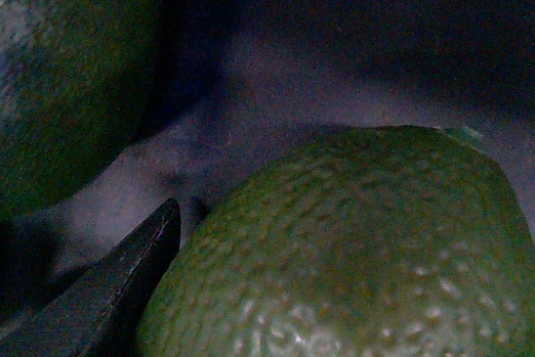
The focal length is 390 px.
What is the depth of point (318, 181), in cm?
6.0
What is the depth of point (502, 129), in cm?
10.4
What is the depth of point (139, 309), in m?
0.07
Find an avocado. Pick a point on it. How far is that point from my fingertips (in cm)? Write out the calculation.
Where the fingertips would meet: at (308, 214), depth ≈ 10.0 cm
Avocado: at (375, 221), depth ≈ 5.6 cm
Ahead = object depth - fingertip depth = 5.6 - 10.0 = -4.4 cm
Right of the fingertips ≈ 0.6 cm
Down from the fingertips ≈ -0.9 cm
Distance = √(ahead² + right² + down²) = √((-4.4)² + 0.6² + (-0.9)²) = 4.5 cm
